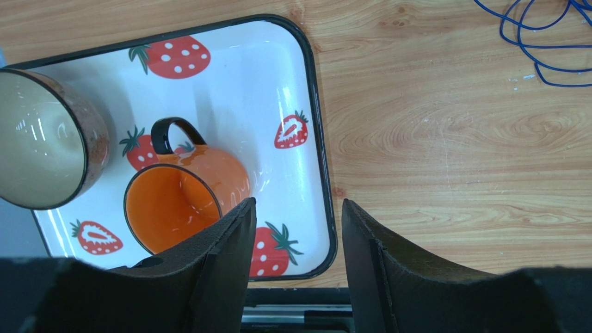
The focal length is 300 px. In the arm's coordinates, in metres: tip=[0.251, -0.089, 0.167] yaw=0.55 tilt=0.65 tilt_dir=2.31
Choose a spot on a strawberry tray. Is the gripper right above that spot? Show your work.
Strawberry tray: at (316, 138)
Spot straight below the gripper: (321, 153)
Gap right in the picture ≈ -0.004 m
Gap up in the picture ≈ 0.014 m
Picture right, in the arm's axes = (cos(yaw), sin(yaw)) = (cos(0.55), sin(0.55)) = (0.853, 0.523)
Picture up, in the arm's axes = (-sin(yaw), cos(yaw)) = (-0.523, 0.853)
Move = gap right × picture right + gap up × picture up = -0.004 × (0.853, 0.523) + 0.014 × (-0.523, 0.853) = (-0.011, 0.010) m
Goal = tip + move = (0.251, -0.089) + (-0.011, 0.010) = (0.240, -0.079) m
Length of the move = √((-0.011)² + 0.010²) = 0.015 m
Lined up (within 0.02 m)? 0.015 < 0.02, so yes
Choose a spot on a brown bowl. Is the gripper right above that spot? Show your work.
Brown bowl: at (41, 152)
Spot straight below the gripper: (321, 153)
Gap right in the picture ≈ -0.296 m
Gap up in the picture ≈ -0.007 m
Picture right, in the arm's axes = (cos(yaw), sin(yaw)) = (cos(0.55), sin(0.55)) = (0.853, 0.523)
Picture up, in the arm's axes = (-sin(yaw), cos(yaw)) = (-0.523, 0.853)
Move = gap right × picture right + gap up × picture up = -0.296 × (0.853, 0.523) + (-0.007) × (-0.523, 0.853) = (-0.249, -0.161) m
Goal = tip + move = (0.251, -0.089) + (-0.249, -0.161) = (0.002, -0.250) m
Length of the move = √((-0.249)² + (-0.161)²) = 0.297 m
Lined up (within 0.02 m)? 0.297 ≥ 0.02, so no
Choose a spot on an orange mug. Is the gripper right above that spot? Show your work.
Orange mug: at (209, 176)
Spot straight below the gripper: (321, 153)
Gap right in the picture ≈ -0.085 m
Gap up in the picture ≈ -0.010 m
Picture right, in the arm's axes = (cos(yaw), sin(yaw)) = (cos(0.55), sin(0.55)) = (0.853, 0.523)
Picture up, in the arm's axes = (-sin(yaw), cos(yaw)) = (-0.523, 0.853)
Move = gap right × picture right + gap up × picture up = -0.085 × (0.853, 0.523) + (-0.010) × (-0.523, 0.853) = (-0.067, -0.053) m
Goal = tip + move = (0.251, -0.089) + (-0.067, -0.053) = (0.184, -0.142) m
Length of the move = √((-0.067)² + (-0.053)²) = 0.085 m
Lined up (within 0.02 m)? 0.085 ≥ 0.02, so no
